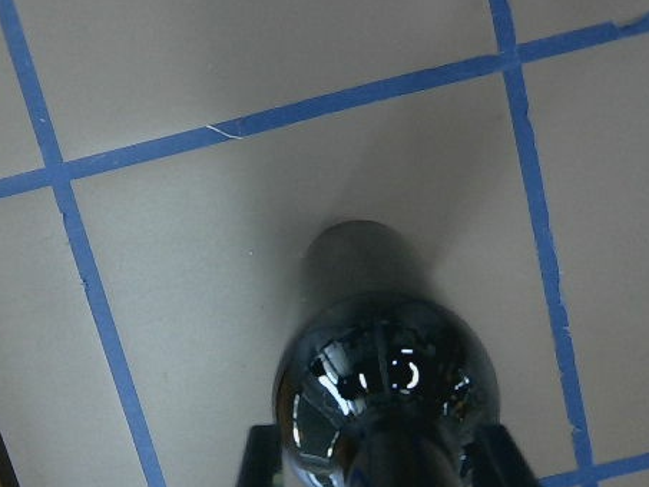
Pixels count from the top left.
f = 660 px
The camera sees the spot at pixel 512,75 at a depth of 337 millimeters.
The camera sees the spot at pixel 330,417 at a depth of 192 millimeters.
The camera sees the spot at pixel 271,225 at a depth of 354 millimeters.
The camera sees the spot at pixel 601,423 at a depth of 378 millimeters.
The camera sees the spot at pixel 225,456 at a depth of 382 millimeters.
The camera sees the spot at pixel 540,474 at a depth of 385 millimeters.
